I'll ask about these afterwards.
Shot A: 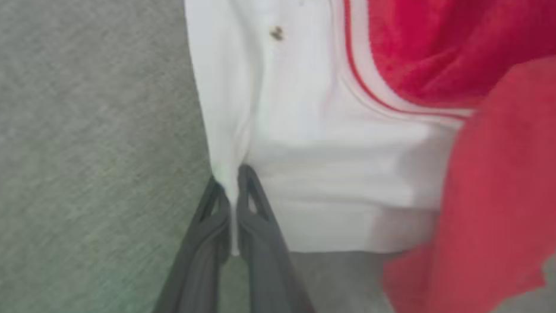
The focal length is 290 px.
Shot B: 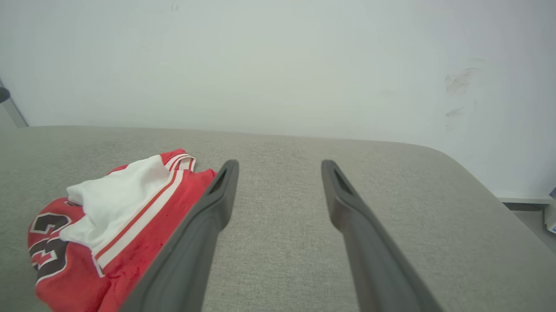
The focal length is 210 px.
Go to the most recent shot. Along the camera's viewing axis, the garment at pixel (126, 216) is 18.4 cm out.
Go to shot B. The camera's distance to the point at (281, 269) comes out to 21.2 cm.
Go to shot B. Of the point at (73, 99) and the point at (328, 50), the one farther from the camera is the point at (73, 99).
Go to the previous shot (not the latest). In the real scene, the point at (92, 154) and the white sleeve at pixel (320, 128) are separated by 7.7 cm, point to point.
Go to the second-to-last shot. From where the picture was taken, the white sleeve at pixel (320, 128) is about 9.6 cm away.
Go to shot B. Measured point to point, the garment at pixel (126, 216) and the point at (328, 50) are 53.3 cm apart.
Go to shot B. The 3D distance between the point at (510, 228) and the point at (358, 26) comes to 47.9 cm.
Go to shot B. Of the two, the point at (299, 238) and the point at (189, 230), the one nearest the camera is the point at (189, 230).
